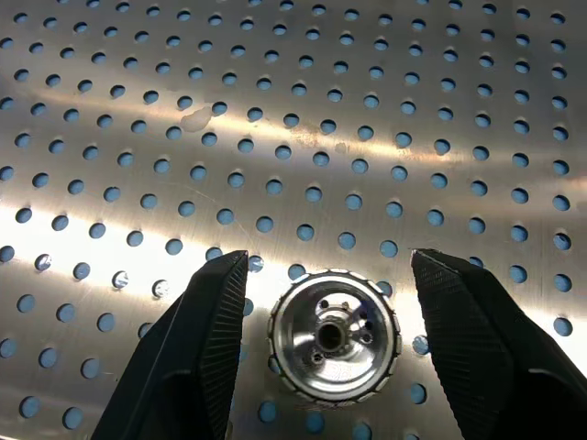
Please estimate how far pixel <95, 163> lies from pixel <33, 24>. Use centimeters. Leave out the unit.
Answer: 10.7
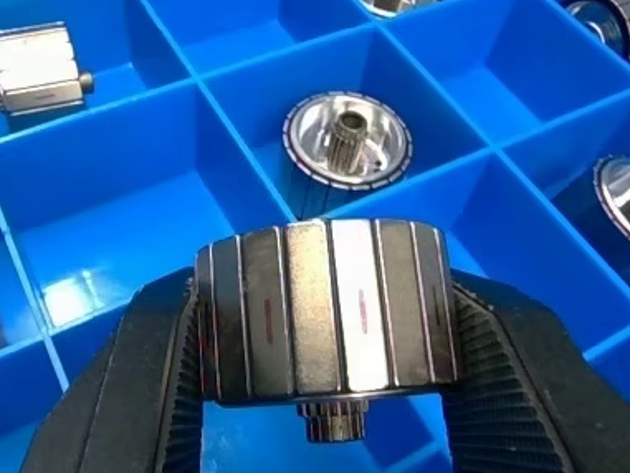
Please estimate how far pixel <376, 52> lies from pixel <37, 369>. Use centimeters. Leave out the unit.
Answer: 12.0
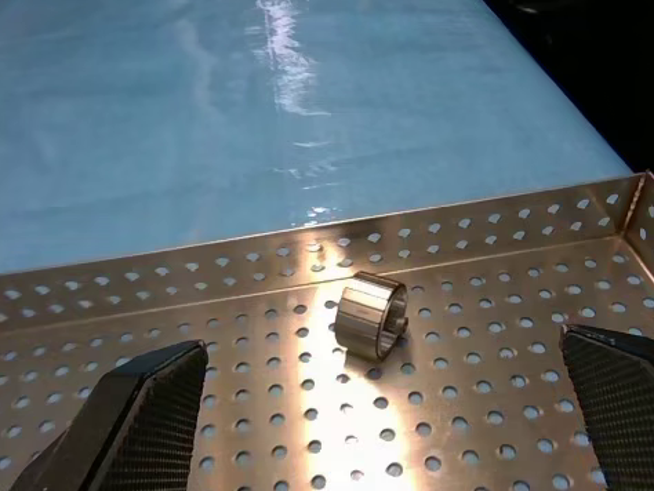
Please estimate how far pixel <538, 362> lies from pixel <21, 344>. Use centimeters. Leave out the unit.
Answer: 26.3
